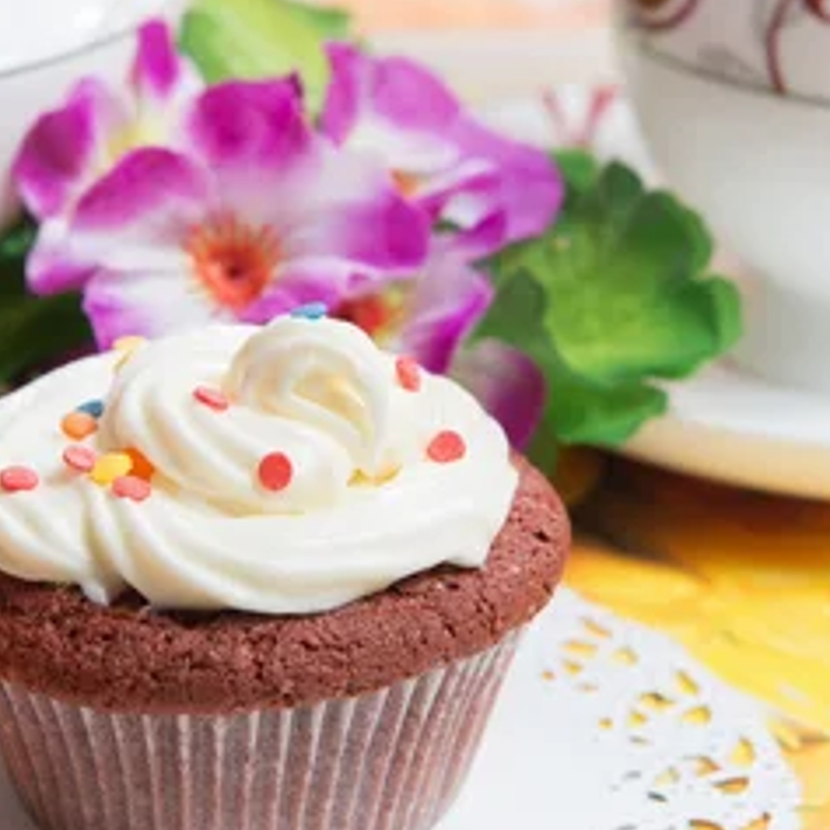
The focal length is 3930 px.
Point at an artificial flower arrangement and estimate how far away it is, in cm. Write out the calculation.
Position in the image: (327, 222)
Edge pixels: (19, 180), (733, 292)
Size in the image = sqrt((733 - 19)^2 + (292 - 180)^2) = 723 px
Actual size ≈ 10.8 cm
Depth = focal length * actual size / size in the image = 3930 * 10.8 / 723 = 58.7 cm
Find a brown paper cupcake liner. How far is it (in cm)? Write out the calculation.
Position in the image: (246, 775)
Edge pixels: (15, 789), (471, 761)
Size in the image = sqrt((471 - 15)^2 + (789 - 761)^2) = 457 px
Actual size ≈ 5.8 cm
Depth = focal length * actual size / size in the image = 3930 * 5.8 / 457 = 49.9 cm
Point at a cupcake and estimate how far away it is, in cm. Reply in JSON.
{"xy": [236, 597], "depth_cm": 48.9}
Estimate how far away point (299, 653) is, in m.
0.490
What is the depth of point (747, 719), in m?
0.540
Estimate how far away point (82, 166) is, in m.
0.591
